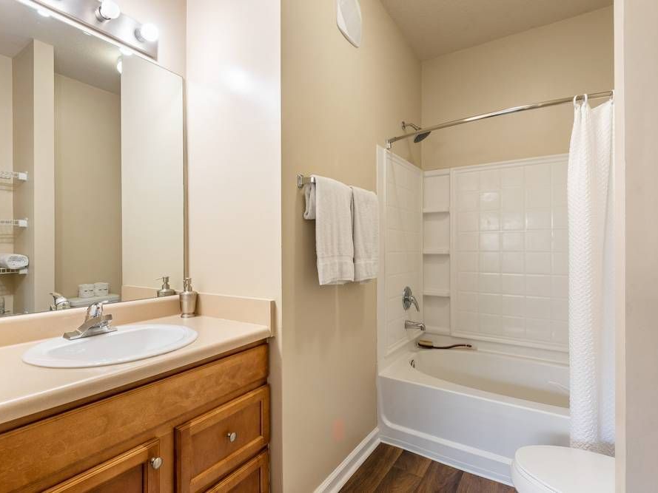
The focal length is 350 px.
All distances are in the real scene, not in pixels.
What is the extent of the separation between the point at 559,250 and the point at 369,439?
5.58 ft

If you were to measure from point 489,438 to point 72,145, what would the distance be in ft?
7.63

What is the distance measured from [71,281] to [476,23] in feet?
9.20

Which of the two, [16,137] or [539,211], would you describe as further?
[539,211]

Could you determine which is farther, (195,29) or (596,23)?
(596,23)

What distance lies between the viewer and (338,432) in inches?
69.4

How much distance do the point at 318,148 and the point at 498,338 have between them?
1.91 meters

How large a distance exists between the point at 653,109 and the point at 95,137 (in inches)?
70.0

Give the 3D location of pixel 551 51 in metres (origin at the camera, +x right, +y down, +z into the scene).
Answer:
(1.52, -1.34, 2.44)

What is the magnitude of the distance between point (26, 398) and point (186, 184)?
1171 millimetres

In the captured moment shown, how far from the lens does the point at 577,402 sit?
1.57m

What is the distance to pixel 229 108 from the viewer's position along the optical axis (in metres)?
1.59

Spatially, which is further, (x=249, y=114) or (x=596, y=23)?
(x=596, y=23)

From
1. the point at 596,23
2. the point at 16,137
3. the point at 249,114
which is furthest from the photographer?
the point at 596,23

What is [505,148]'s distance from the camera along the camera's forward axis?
2.56 metres

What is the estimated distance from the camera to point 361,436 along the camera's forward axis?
197 cm

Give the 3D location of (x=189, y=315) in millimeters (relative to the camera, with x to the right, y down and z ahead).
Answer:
(-636, 315, 1619)

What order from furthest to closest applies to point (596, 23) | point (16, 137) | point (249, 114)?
point (596, 23) → point (249, 114) → point (16, 137)

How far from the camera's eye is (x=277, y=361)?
142 cm

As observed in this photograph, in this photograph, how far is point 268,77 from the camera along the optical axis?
1.46m

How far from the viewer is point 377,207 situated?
6.29 feet

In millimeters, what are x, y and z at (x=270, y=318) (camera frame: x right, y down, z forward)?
(-235, 288, 1420)

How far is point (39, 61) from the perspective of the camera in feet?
4.22
